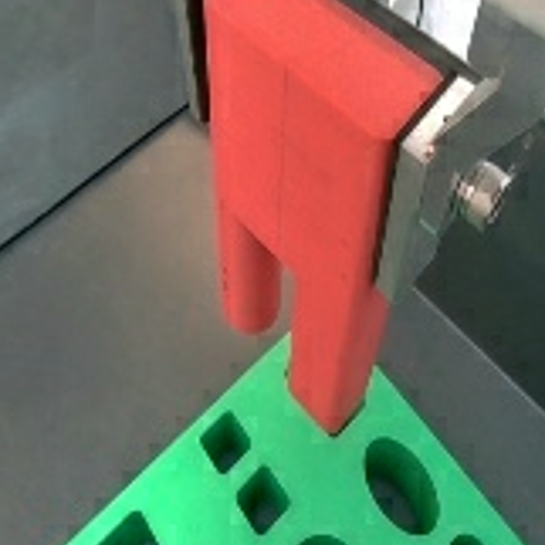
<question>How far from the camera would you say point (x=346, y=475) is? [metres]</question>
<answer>0.34 m</answer>
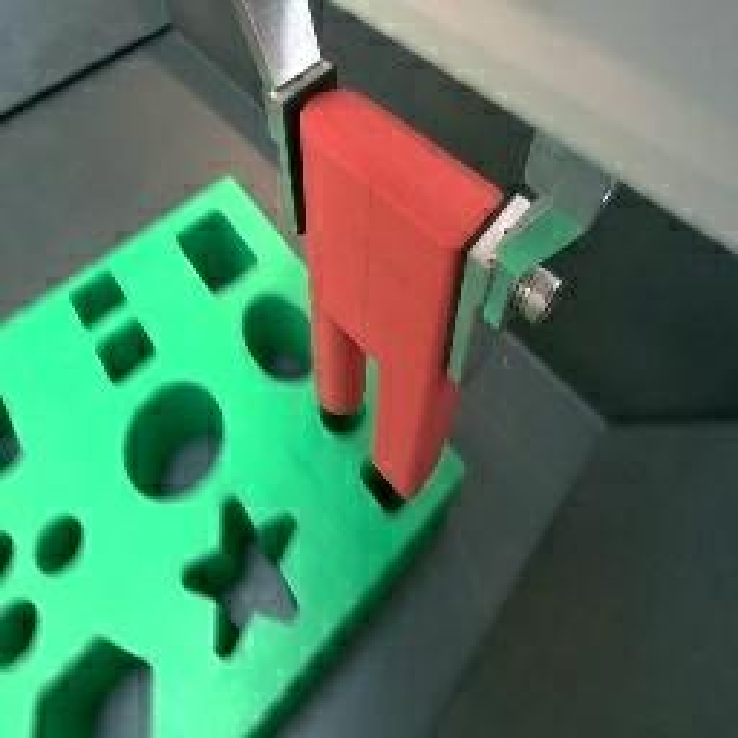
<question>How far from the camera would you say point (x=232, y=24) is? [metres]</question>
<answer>0.42 m</answer>
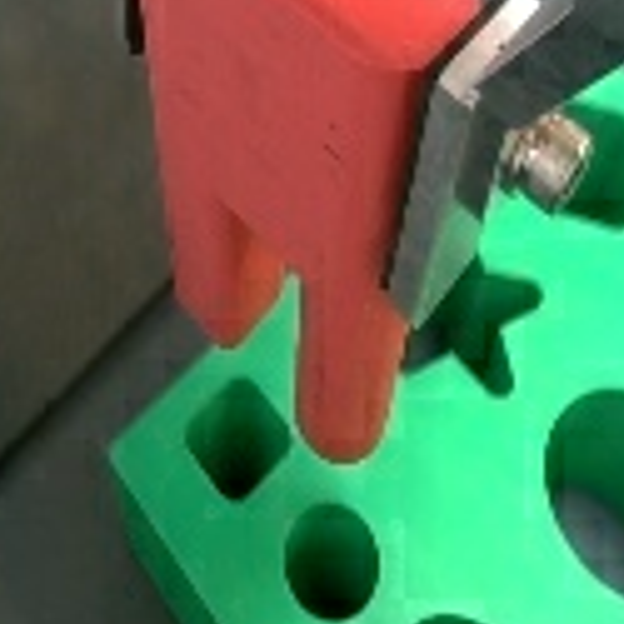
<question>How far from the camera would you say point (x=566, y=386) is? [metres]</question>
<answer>0.25 m</answer>
